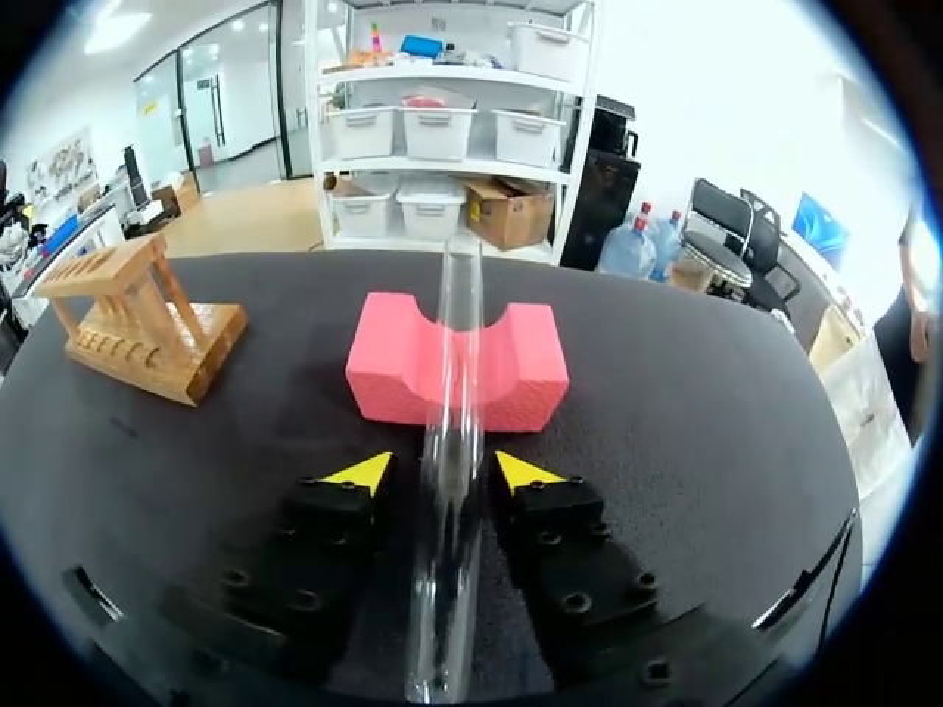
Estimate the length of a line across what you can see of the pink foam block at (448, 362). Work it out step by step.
Physical span: about 7.9 cm
Opposite edges: (348, 355), (566, 371)
Span in the image = sqrt((566 - 348)^2 + (371 - 355)^2) = 219 px
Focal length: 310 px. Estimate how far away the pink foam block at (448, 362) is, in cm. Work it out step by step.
Depth = focal length * physical span / span in the image = 310 * 7.9 / 219 = 11.2 cm
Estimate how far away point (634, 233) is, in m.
1.192
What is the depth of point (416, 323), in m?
0.124
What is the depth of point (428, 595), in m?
0.071
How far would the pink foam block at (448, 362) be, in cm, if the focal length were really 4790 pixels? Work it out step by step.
Depth = focal length * physical span / span in the image = 4790 * 7.9 / 219 = 172.8 cm
